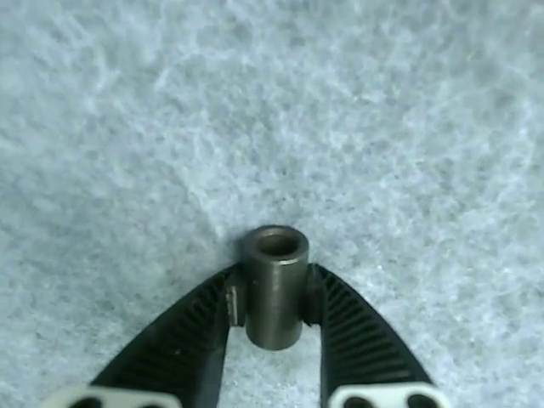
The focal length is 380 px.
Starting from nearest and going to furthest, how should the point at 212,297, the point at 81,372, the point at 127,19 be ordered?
the point at 127,19 → the point at 212,297 → the point at 81,372

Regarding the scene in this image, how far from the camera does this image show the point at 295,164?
0.325 feet

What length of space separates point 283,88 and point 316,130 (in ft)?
0.042

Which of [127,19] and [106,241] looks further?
[106,241]

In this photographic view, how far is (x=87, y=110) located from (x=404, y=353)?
0.095 metres

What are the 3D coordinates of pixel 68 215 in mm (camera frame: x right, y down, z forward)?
(-61, 3, 111)

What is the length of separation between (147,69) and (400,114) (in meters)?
0.060

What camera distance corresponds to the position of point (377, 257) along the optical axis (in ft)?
0.372

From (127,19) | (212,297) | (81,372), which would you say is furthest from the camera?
(81,372)

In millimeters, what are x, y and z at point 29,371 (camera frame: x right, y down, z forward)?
(-99, 66, 150)

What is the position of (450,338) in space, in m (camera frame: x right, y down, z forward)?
(0.057, 0.045, 0.129)

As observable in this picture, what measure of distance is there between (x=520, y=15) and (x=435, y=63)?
0.73 inches

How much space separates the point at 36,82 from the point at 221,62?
0.147ft

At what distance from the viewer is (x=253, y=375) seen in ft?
0.474

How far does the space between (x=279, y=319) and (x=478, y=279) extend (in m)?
0.061

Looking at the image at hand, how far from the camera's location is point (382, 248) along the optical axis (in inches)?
4.39

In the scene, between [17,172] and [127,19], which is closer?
[127,19]

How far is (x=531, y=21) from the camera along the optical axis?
0.262 feet

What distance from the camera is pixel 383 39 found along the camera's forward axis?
3.27 inches

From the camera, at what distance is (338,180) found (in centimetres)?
10.1

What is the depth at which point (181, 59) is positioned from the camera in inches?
3.42

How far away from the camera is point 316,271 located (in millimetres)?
112

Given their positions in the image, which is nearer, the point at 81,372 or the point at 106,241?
the point at 106,241
